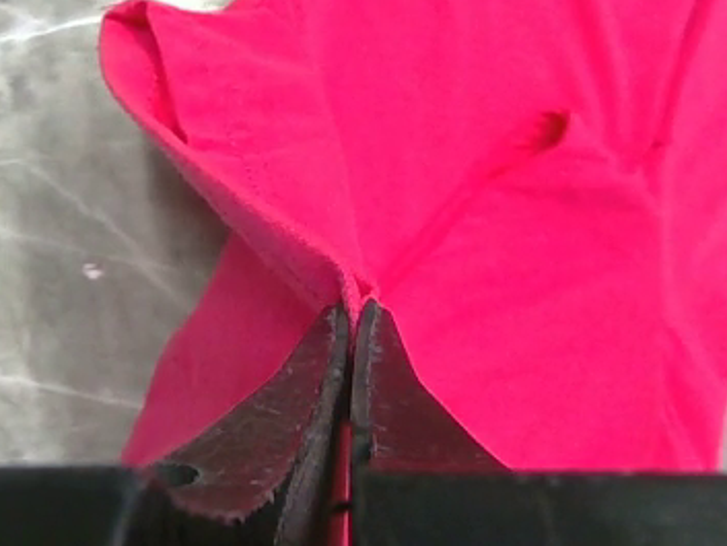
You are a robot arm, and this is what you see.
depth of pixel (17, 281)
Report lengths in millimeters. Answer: 295 millimeters.
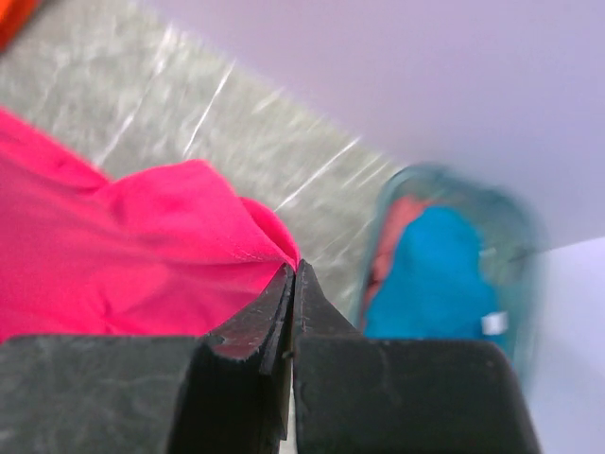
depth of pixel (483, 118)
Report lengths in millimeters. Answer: 460 millimeters.
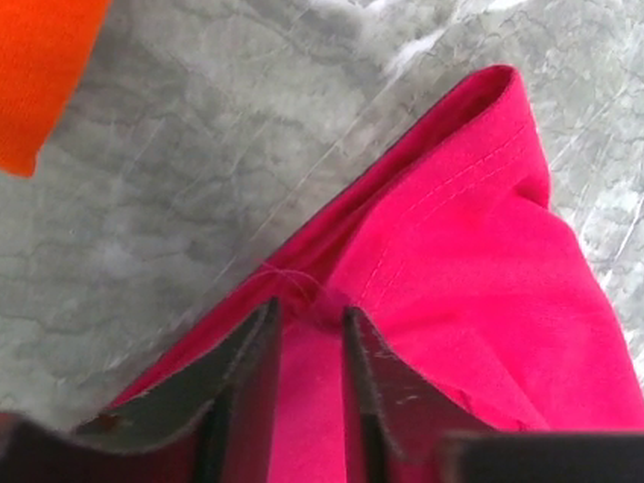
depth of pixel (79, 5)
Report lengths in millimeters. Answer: 91 millimeters.
